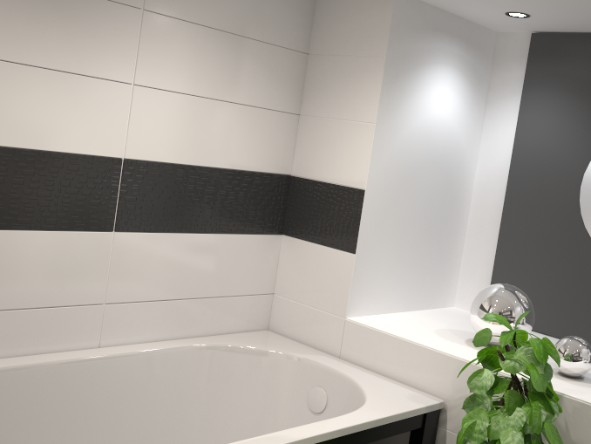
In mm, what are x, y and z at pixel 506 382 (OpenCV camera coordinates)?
(734, 558, 2682)

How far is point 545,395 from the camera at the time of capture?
2.44 m

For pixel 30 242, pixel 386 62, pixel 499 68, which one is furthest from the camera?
pixel 499 68

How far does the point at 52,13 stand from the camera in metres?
2.64

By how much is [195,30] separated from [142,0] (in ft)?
0.86

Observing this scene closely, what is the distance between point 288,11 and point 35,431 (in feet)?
6.46

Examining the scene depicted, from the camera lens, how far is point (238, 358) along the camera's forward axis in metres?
3.31

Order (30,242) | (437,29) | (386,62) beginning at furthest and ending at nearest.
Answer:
(437,29) > (386,62) > (30,242)

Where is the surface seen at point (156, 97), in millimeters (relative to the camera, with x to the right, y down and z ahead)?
(-534, -480, 2985)

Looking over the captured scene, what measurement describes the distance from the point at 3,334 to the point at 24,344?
0.09 metres

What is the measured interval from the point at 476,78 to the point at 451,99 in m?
0.22

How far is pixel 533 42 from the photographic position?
3.61m

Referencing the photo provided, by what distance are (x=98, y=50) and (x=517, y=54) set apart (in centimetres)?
202

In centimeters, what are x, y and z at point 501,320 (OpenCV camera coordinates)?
(68, 32, 252)

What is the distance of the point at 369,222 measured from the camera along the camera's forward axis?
3.31 meters

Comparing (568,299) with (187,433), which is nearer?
(187,433)

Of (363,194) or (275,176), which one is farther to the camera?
(275,176)

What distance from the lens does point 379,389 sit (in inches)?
117

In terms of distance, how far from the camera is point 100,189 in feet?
9.48

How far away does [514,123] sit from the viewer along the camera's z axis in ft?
12.1

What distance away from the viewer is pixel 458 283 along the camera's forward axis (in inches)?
154

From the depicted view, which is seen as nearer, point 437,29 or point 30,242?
point 30,242

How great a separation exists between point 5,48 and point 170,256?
3.40 ft
